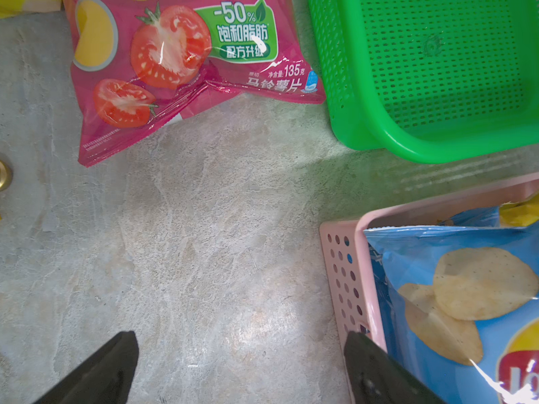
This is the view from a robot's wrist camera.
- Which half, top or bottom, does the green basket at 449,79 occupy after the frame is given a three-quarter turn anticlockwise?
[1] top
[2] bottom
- 2
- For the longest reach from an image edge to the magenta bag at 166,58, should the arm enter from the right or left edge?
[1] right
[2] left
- 1
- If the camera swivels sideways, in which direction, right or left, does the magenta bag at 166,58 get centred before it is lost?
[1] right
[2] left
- 2
